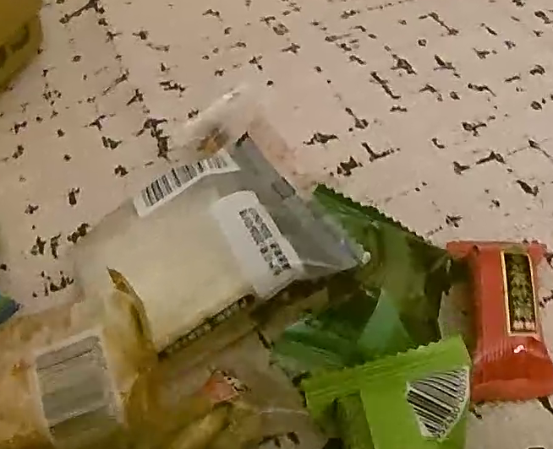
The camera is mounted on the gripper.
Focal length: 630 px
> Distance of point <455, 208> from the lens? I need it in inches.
8.5 in
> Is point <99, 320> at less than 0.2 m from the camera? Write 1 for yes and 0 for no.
1
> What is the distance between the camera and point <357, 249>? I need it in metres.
0.164 m
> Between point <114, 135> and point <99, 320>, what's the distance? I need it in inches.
5.2 in
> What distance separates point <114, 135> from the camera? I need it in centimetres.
25.4 cm
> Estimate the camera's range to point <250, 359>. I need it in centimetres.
17.1 cm
